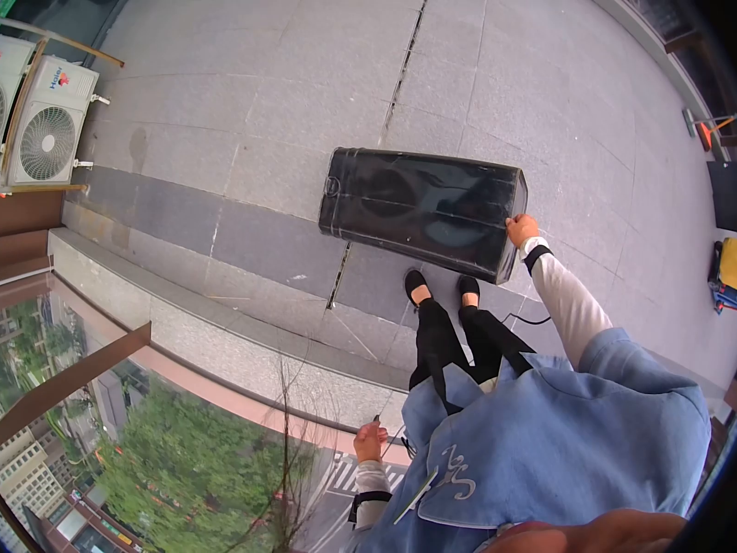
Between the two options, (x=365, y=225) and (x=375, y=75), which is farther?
(x=375, y=75)

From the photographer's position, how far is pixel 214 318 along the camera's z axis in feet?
3.548

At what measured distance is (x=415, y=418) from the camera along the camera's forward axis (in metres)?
0.477

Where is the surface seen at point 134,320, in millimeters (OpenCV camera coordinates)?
(-1103, 224, 993)

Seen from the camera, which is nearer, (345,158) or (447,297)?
(345,158)

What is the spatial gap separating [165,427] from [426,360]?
31.655ft

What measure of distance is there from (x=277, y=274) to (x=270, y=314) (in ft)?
0.620

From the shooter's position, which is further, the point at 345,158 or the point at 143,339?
the point at 143,339

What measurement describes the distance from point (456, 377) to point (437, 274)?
67.0cm

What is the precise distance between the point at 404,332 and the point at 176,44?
1.966m

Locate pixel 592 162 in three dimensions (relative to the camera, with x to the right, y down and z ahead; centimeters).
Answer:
(109.3, -52.0, 95.1)

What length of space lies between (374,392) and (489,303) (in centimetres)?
58.0

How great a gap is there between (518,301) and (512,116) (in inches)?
31.63

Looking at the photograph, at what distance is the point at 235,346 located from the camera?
39.81 inches

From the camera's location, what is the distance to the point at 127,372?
7716mm

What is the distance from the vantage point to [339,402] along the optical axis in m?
1.069

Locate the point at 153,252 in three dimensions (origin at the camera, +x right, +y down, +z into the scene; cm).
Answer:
(-109.7, -11.8, 114.7)

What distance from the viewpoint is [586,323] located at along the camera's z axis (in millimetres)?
288

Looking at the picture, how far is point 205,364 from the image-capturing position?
3.406 feet

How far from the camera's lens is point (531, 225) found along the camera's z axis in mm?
489

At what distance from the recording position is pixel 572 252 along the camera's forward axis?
1.069 metres
